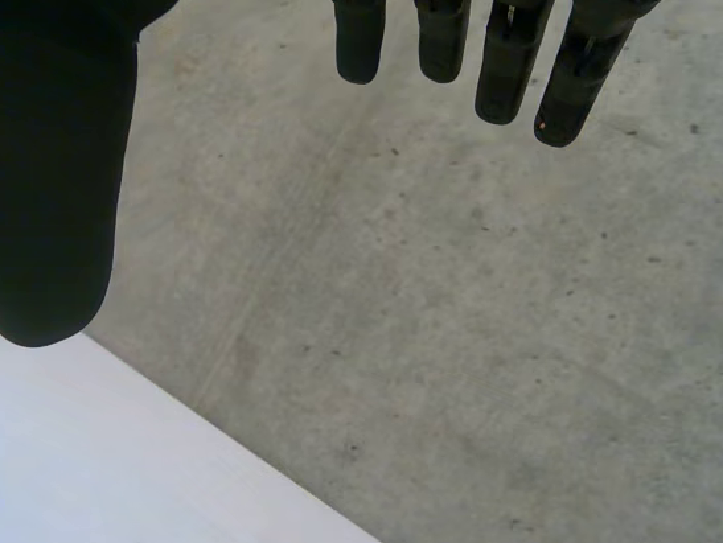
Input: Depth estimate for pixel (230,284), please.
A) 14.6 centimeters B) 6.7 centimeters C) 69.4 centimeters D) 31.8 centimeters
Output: C) 69.4 centimeters
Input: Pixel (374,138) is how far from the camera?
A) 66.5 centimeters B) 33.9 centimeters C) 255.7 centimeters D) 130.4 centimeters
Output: A) 66.5 centimeters
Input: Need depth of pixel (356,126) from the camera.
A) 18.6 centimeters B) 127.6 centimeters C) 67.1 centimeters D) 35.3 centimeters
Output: C) 67.1 centimeters
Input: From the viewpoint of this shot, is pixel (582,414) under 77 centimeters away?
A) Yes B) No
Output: A) Yes
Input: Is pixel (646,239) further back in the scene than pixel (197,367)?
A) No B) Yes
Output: A) No
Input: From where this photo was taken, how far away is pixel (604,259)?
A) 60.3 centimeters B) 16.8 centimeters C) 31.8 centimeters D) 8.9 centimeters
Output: A) 60.3 centimeters
